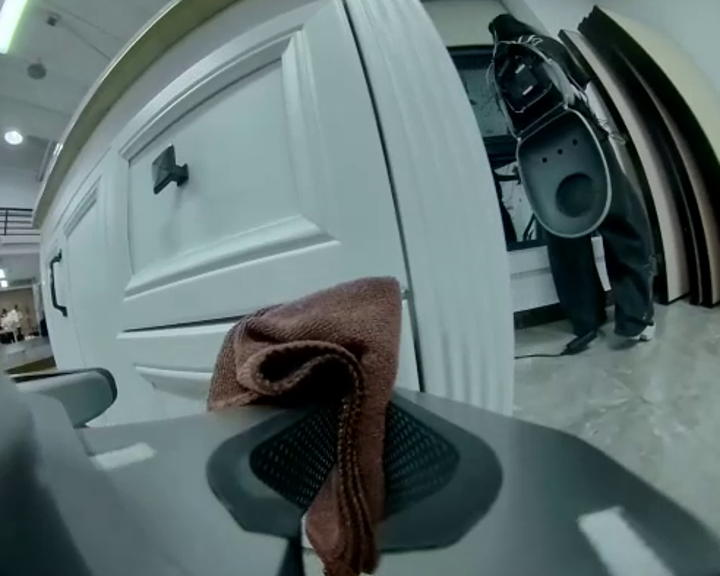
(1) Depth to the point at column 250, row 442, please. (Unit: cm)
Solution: around 5 cm
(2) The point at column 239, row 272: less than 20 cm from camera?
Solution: yes
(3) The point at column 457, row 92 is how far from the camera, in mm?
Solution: around 87 mm
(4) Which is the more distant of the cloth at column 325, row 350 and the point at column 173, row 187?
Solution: the point at column 173, row 187
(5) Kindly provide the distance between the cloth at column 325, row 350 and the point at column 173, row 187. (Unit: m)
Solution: around 0.18 m
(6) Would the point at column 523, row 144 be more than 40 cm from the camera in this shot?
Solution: yes
